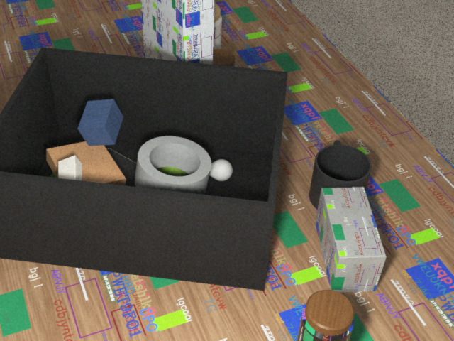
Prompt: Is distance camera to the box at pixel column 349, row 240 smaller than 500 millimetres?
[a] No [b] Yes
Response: [a] No

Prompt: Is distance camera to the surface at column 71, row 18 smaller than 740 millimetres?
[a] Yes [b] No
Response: [b] No

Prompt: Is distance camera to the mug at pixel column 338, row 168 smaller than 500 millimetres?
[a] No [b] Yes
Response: [a] No

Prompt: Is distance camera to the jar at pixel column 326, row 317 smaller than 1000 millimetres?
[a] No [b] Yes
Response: [b] Yes

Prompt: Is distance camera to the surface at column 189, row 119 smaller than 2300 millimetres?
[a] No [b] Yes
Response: [b] Yes

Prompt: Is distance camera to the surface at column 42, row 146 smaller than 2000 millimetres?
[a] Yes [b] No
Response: [a] Yes

